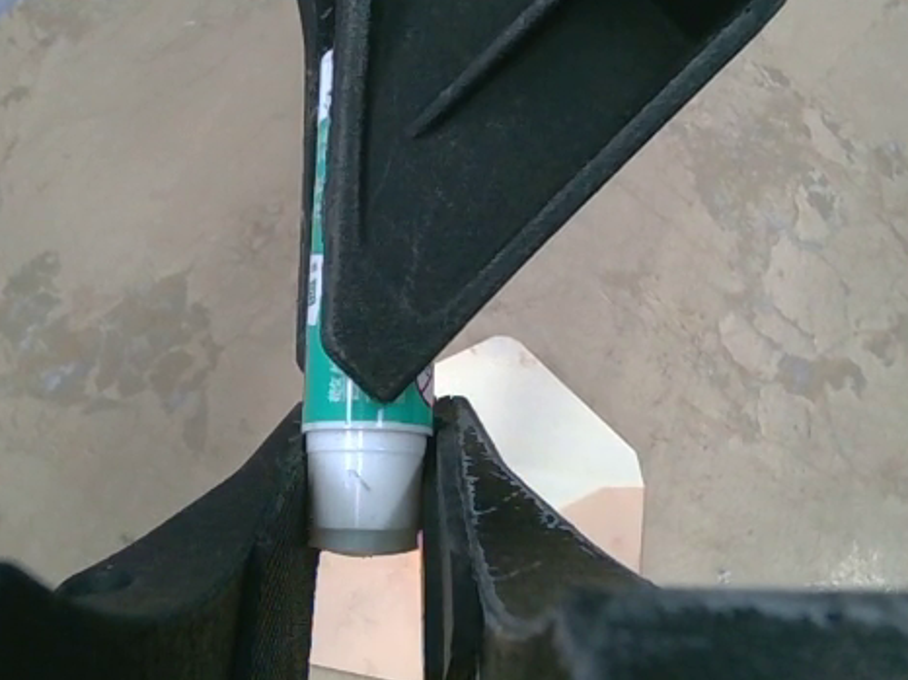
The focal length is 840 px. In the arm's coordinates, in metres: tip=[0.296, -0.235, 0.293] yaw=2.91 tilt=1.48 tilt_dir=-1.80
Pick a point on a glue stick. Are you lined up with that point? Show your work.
Glue stick: at (365, 433)
Where the gripper would land, going straight down: (386, 411)
Gap right in the picture ≈ 0.000 m
Gap up in the picture ≈ -0.017 m
Picture right, in the arm's axes = (cos(yaw), sin(yaw)) = (cos(2.91), sin(2.91)) = (-0.973, 0.230)
Picture up, in the arm's axes = (-sin(yaw), cos(yaw)) = (-0.230, -0.973)
Move = gap right × picture right + gap up × picture up = 0.000 × (-0.973, 0.230) + (-0.017) × (-0.230, -0.973) = (0.004, 0.017) m
Goal = tip + move = (0.296, -0.235) + (0.004, 0.017) = (0.300, -0.218) m
Length of the move = √(0.004² + 0.017²) = 0.017 m
Lined up (within 0.02 m)? 0.017 < 0.02, so yes
